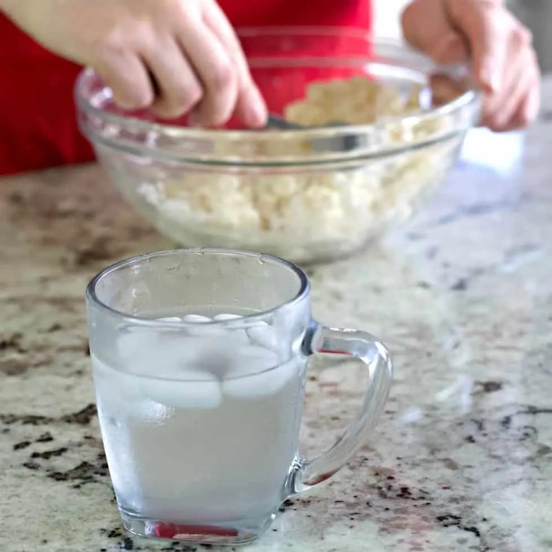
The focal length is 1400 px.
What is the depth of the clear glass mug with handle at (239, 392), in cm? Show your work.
Edges: (93, 383), (391, 383)
Actual size ≈ 11.2 cm
Size in pixels = 391 - 93 = 298 px
Distance from the camera = focal length * actual size / size in pixels = 1400 * 11.2 / 298 = 52.6 cm
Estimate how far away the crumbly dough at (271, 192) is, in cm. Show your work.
Edges: (119, 186), (449, 165)
Actual size ≈ 18.5 cm
Size in pixels = sqrt((449 - 119)^2 + (186 - 165)^2) = 331 px
Distance from the camera = focal length * actual size / size in pixels = 1400 * 18.5 / 331 = 78.2 cm
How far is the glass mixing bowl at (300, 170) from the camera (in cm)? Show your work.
Edges: (77, 114), (478, 114)
Actual size ≈ 22.4 cm
Size in pixels = 478 - 77 = 401 px
Distance from the camera = focal length * actual size / size in pixels = 1400 * 22.4 / 401 = 78.2 cm
